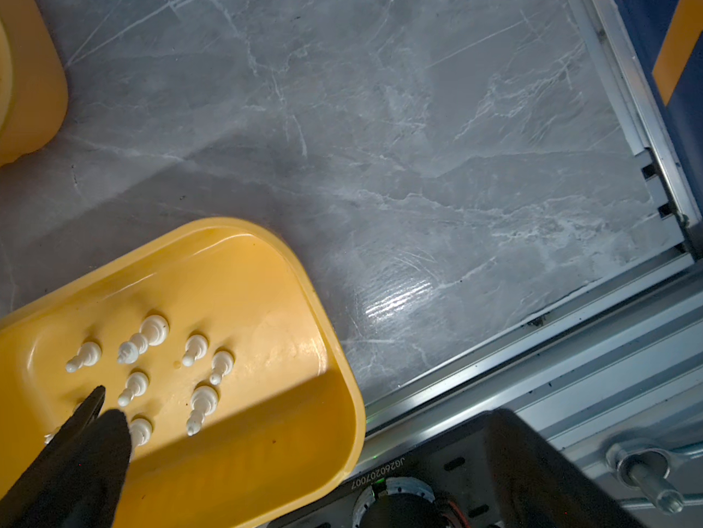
Input: If the white pawn at (138, 380) were pushed to the right in the image, would it end up nearer the photo's centre?
Output: yes
Input: A person stands in front of the camera, facing it. Which of their hands, left or right, is nearer to the white pawn at (138, 380)?
Output: right
